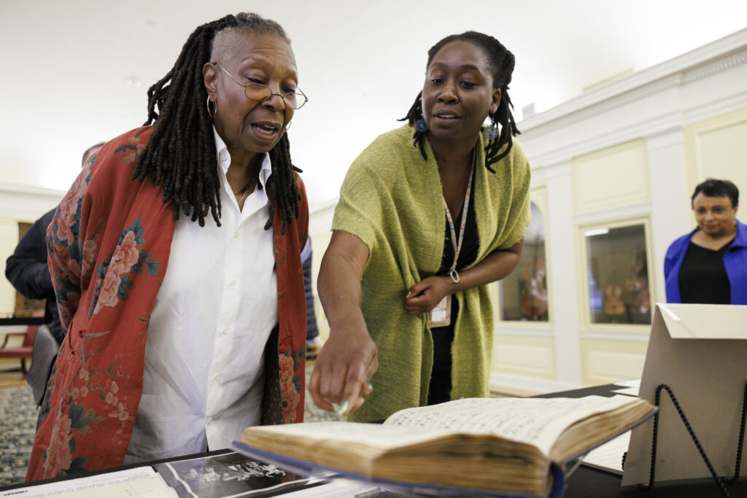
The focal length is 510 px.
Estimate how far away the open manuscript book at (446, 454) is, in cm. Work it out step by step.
Edges: (234, 444), (618, 436)
True size ≈ 27.7 cm
Size in pixels = sqrt((618 - 234)^2 + (444 - 436)^2) = 384 px
Depth = focal length * true size / size in pixels = 510 * 27.7 / 384 = 36.8 cm
